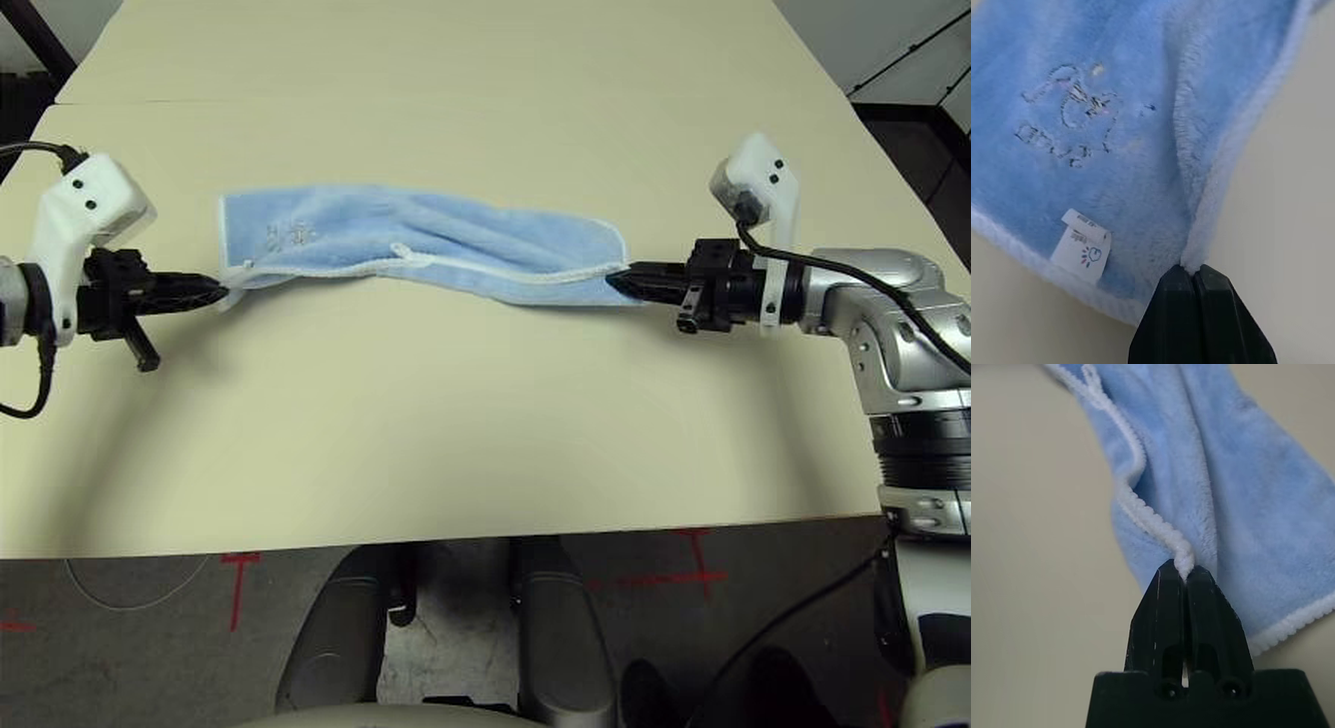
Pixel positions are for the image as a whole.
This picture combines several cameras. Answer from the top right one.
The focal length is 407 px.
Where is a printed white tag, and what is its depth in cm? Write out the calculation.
Location: (1084, 247)
Endpoints: (1068, 271), (1094, 224)
Size in pixels = √((1094 − 1068)² + (271 − 224)²) = 54 px
Physical size ≈ 2.0 cm
Depth = focal length × physical size ÷ size in pixels = 407 × 2.0 ÷ 54 = 15.1 cm
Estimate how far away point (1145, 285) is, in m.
0.142
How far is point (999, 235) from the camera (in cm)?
15.4
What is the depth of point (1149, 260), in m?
0.144
